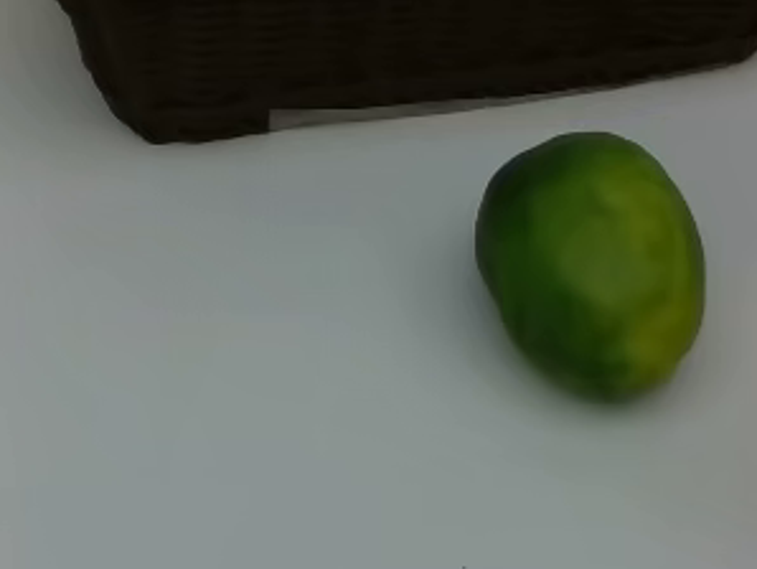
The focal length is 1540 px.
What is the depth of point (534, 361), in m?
0.467
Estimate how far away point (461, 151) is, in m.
0.538
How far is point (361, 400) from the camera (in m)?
0.470
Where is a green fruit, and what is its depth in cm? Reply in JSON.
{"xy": [590, 260], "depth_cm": 44.0}
